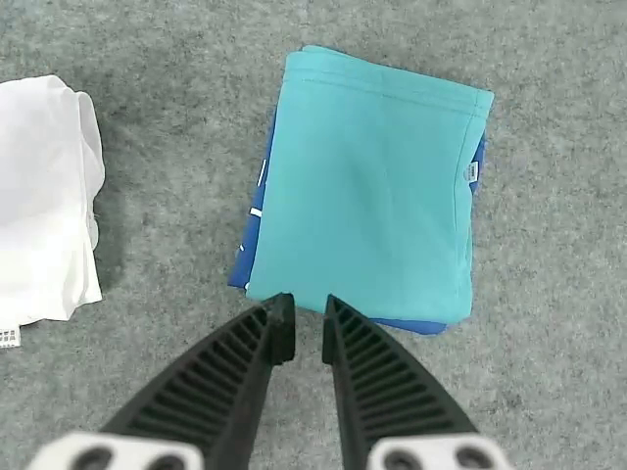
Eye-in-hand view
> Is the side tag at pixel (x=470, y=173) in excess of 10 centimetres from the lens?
yes
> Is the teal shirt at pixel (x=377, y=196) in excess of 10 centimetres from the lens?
yes
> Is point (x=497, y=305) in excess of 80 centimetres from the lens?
no
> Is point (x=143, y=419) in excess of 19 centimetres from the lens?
no
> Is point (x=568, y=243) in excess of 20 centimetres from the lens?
yes
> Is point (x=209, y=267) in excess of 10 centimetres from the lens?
yes
